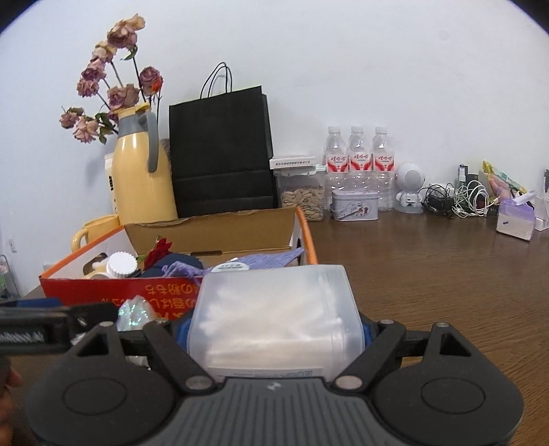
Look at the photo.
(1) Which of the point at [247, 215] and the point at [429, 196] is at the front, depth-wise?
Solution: The point at [247, 215].
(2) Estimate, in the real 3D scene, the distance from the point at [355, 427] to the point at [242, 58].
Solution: 78.0 centimetres.
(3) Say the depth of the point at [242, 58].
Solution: 56.7 centimetres.
